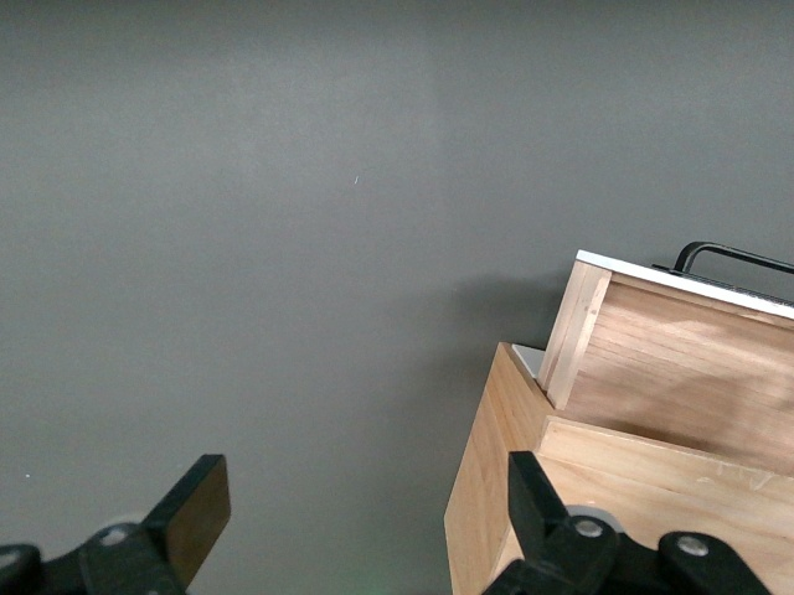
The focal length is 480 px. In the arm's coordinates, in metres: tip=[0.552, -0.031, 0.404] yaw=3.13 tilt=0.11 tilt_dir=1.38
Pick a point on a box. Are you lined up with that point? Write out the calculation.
Box: at (478, 497)
Spot straight below the gripper: (399, 285)
Offset right in the image ~ 0.082 m
Offset up in the image ~ -0.214 m
Image right, in the arm's axes = (cos(yaw), sin(yaw)) = (cos(3.13), sin(3.13)) = (-1.000, 0.012)
Image up, in the arm's axes = (-sin(yaw), cos(yaw)) = (-0.012, -1.000)
Move = offset right * image right + offset up * image up = 0.082 * (-1.000, 0.012) + (-0.214) * (-0.012, -1.000) = (-0.079, 0.215) m
New position = tip + move = (0.552, -0.031) + (-0.079, 0.215) = (0.473, 0.184) m
Length of the move = sqrt((-0.079)**2 + 0.215**2) = 0.229 m
Lined up (within 0.02 m)? 0.229 >= 0.02, so no
